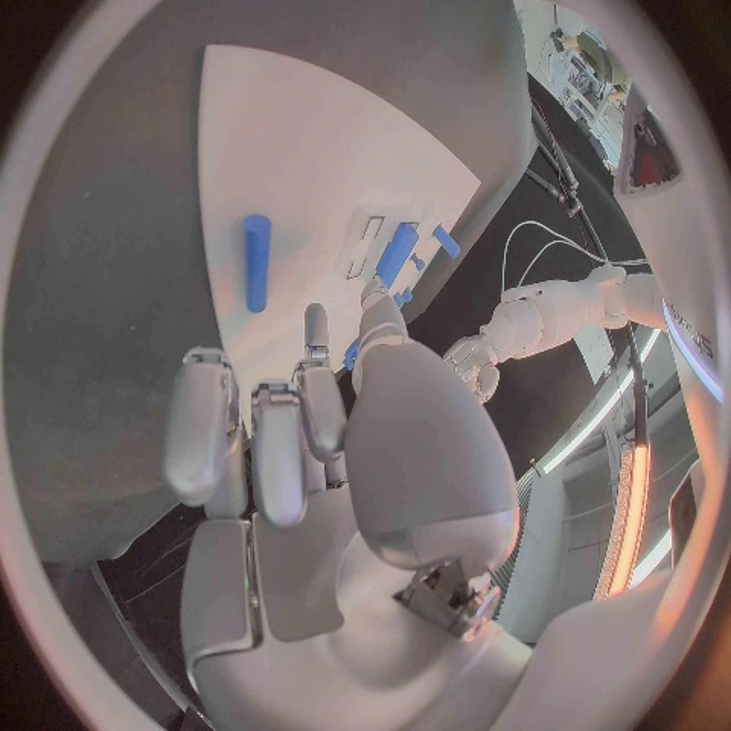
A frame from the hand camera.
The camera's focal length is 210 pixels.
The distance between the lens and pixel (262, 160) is 3 in.
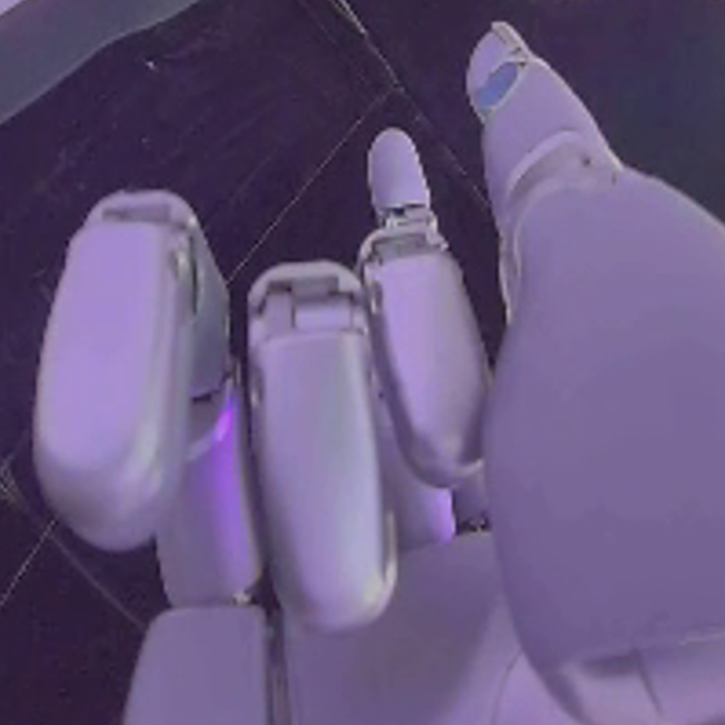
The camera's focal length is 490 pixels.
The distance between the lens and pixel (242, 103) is 32 in.
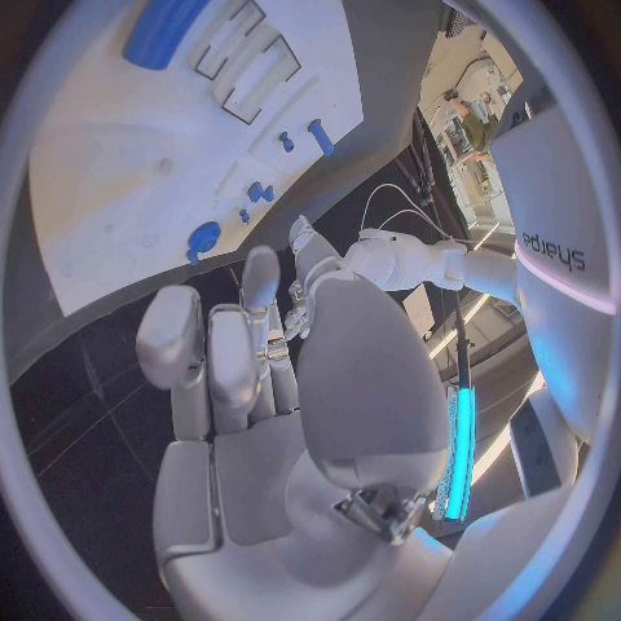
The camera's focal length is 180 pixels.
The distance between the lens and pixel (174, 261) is 11 in.
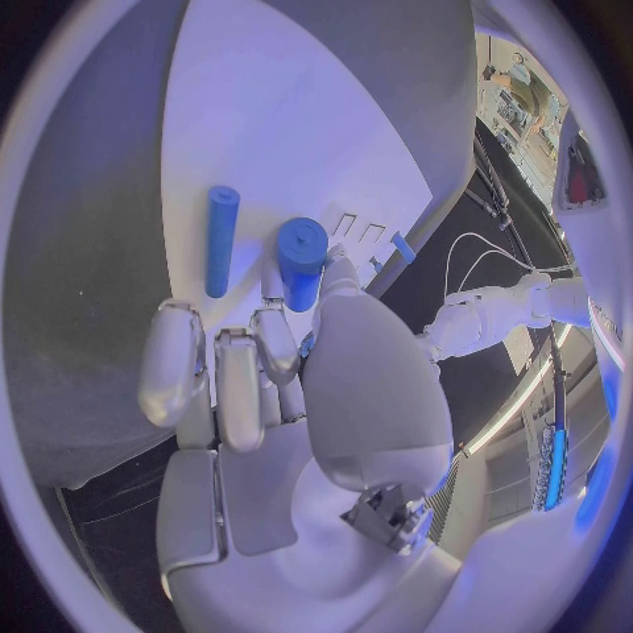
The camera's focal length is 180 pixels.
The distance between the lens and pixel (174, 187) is 2 in.
